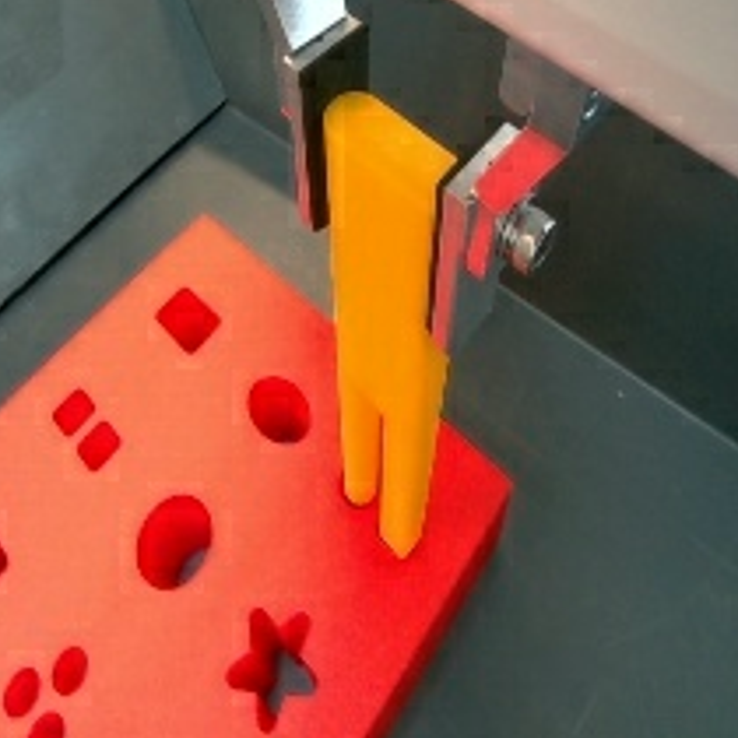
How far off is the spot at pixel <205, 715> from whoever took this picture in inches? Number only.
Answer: 9
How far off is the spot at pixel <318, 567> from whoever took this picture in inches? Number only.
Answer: 10
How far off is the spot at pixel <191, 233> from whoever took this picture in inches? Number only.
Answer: 14
